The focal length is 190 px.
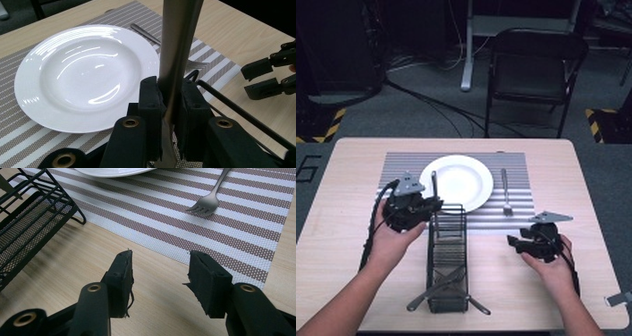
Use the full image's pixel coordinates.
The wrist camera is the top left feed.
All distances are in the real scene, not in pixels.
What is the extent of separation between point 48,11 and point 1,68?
136.4cm

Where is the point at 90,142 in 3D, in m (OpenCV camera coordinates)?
(-0.076, 0.078, 0.258)

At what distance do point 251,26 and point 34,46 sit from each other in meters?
0.461

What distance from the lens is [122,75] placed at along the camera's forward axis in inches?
12.65

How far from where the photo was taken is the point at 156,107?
7.7 centimetres

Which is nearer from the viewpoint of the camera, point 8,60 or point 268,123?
point 268,123

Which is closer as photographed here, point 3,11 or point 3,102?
point 3,102

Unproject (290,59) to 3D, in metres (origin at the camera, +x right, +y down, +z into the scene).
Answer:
(0.198, -0.034, 0.266)

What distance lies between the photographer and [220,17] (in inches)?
17.84

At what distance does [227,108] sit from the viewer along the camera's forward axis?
0.300 meters

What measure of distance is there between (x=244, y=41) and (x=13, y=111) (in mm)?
434

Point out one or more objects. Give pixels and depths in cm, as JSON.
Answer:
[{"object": "white plate", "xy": [86, 74], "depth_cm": 31.9}]

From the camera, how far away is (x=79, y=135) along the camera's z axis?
26.3cm

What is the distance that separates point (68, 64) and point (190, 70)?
0.209 m

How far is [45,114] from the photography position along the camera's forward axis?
0.804ft

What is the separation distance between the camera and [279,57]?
0.272m

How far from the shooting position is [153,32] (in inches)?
15.99

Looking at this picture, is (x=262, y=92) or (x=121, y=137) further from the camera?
(x=262, y=92)
